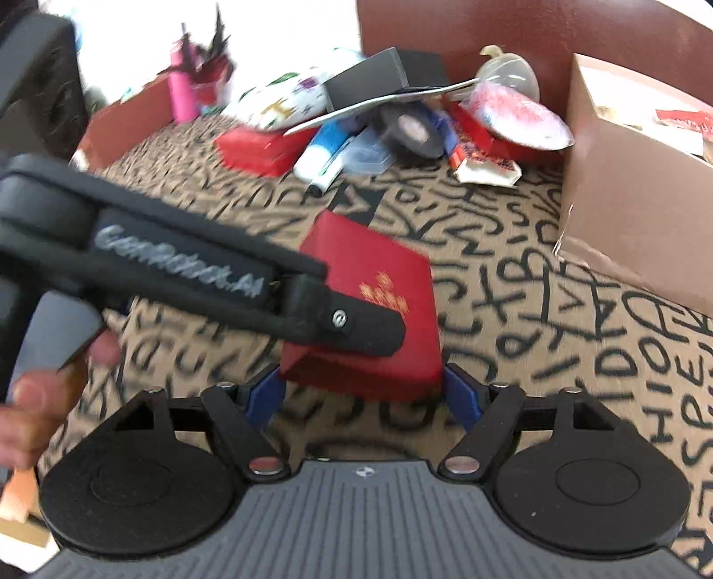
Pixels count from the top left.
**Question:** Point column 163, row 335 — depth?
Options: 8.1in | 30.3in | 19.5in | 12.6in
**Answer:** 8.1in

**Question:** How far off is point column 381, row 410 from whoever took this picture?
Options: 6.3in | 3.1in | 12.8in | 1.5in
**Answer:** 6.3in

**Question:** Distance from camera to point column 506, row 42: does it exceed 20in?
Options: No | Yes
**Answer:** No

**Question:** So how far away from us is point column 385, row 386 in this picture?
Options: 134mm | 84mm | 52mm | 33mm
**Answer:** 134mm

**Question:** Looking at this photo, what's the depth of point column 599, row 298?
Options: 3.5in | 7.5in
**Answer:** 7.5in

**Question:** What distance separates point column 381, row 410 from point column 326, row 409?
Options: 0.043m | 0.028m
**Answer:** 0.028m

